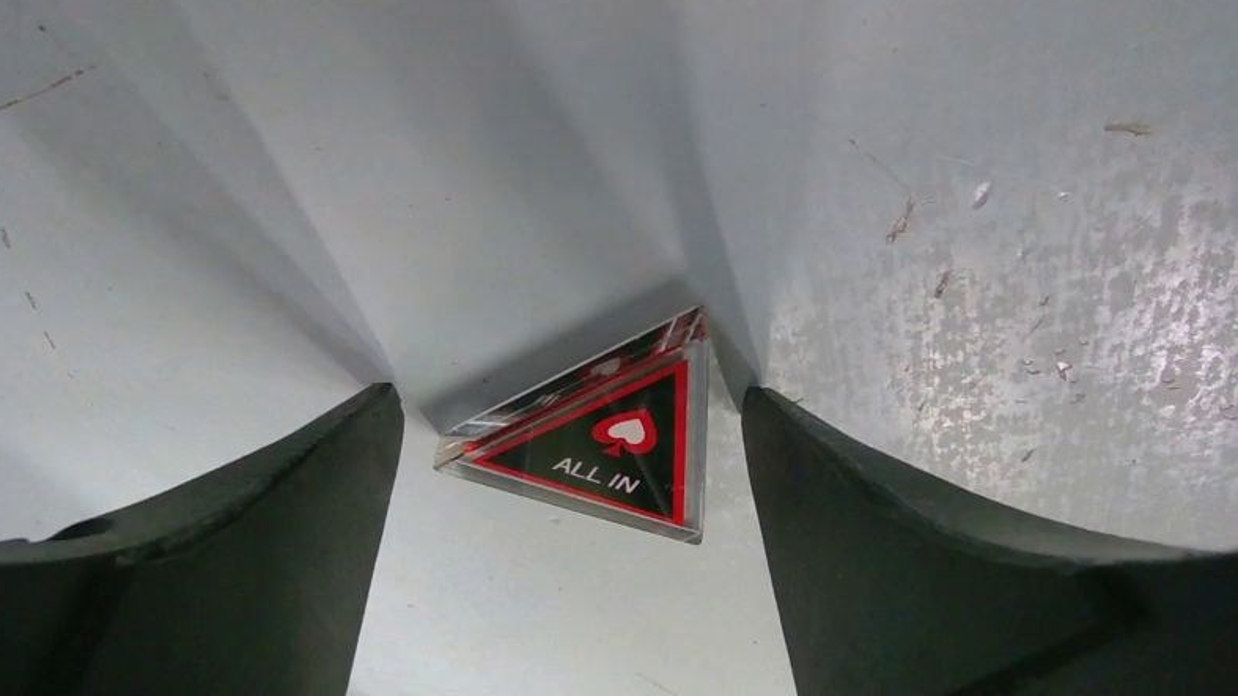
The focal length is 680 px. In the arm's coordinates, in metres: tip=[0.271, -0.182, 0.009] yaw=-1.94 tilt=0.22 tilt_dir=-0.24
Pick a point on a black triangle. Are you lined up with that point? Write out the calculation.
Black triangle: pixel (554, 455)
Going straight down, the gripper lands at: (564, 400)
Error right in the image ≈ -0.003 m
Error up in the image ≈ -0.013 m
Image right, in the arm's axes = (cos(yaw), sin(yaw)) = (cos(-1.94), sin(-1.94)) = (-0.361, -0.933)
Image up, in the arm's axes = (-sin(yaw), cos(yaw)) = (0.933, -0.361)
Move = error right · image right + error up · image up = -0.003 · (-0.361, -0.933) + (-0.013) · (0.933, -0.361) = (-0.011, 0.007) m
Target = tip + move = (0.271, -0.182) + (-0.011, 0.007) = (0.260, -0.175) m
Distance to move = √((-0.011)² + 0.007²) = 0.013 m
Lined up (within 0.02 m)? 0.013 < 0.02, so yes
